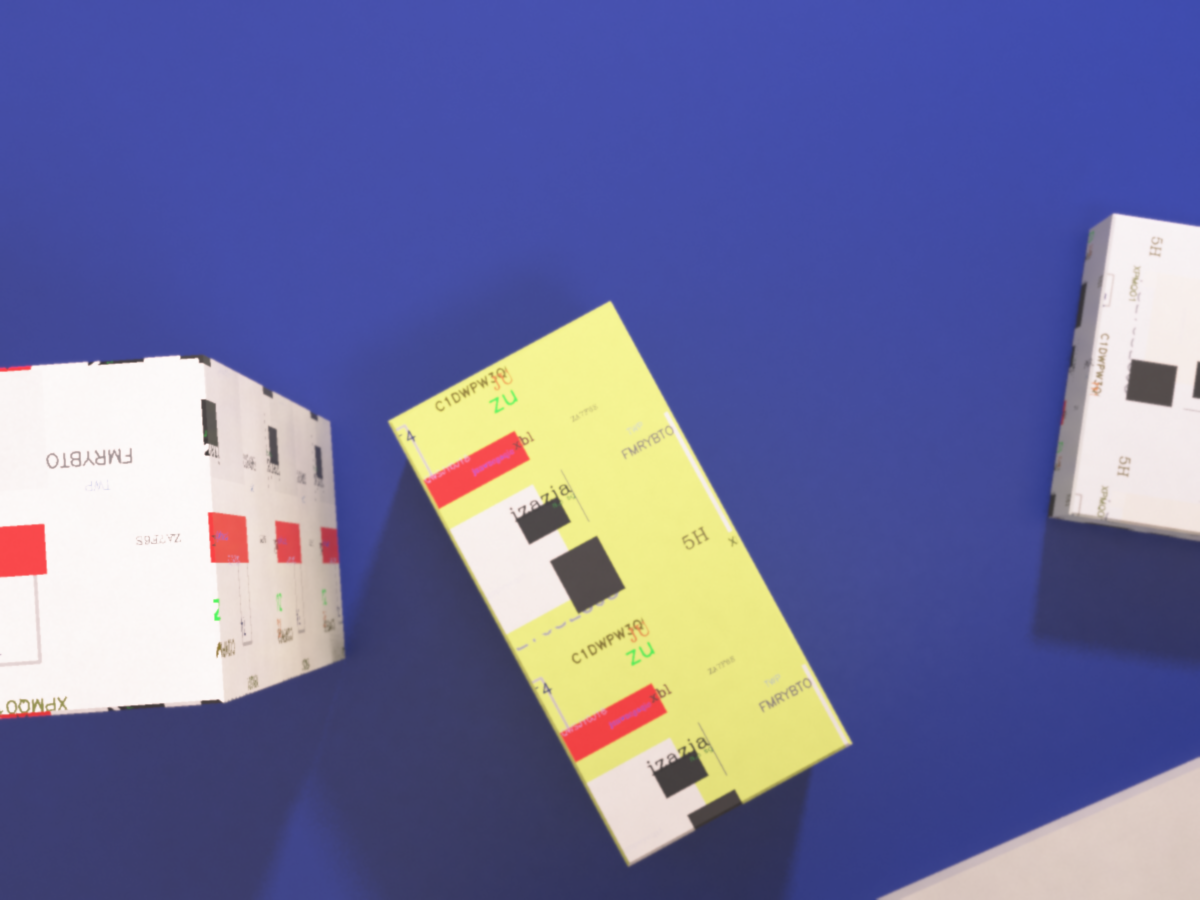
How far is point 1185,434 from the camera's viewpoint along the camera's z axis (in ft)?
1.961

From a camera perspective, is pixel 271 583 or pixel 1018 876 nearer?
pixel 271 583

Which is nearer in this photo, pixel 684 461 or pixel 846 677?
pixel 684 461

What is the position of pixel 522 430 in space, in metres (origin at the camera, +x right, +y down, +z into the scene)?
(-0.019, -0.005, 0.551)

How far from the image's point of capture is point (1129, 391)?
0.598m

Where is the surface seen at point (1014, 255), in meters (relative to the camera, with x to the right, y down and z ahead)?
(0.117, -0.055, 0.631)

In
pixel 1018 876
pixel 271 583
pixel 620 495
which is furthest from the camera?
pixel 1018 876

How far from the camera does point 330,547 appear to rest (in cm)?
60.8

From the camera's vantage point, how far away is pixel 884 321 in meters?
0.630

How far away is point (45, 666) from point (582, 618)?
16.1 cm

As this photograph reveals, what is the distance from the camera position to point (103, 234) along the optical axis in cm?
63.1

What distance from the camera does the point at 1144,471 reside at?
1.960 ft

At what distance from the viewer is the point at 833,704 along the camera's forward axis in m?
0.624

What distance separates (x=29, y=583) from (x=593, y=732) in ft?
0.553

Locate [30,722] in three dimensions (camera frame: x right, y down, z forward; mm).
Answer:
(-159, 76, 624)

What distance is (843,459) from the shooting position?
2.059 feet

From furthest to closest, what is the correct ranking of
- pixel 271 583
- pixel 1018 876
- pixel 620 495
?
pixel 1018 876 → pixel 620 495 → pixel 271 583

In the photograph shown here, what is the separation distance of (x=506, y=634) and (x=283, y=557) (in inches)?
2.47

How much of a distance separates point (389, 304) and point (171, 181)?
7.1cm

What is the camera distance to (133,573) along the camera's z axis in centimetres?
42.4

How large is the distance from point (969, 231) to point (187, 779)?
267mm

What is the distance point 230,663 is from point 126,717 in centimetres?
20.3
